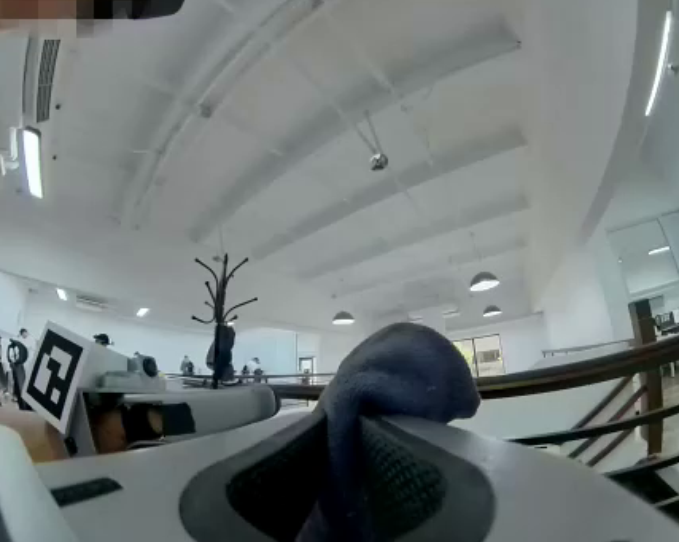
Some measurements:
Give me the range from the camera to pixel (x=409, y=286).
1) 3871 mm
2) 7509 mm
2)
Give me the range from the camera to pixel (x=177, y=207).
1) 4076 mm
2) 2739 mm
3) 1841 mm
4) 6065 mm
1)
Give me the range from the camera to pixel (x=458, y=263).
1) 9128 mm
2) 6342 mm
2)
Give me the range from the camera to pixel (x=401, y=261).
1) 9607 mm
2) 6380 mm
2)
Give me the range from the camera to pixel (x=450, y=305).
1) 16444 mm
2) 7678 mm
2)
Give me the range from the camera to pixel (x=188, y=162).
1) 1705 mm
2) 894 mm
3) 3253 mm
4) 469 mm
3)
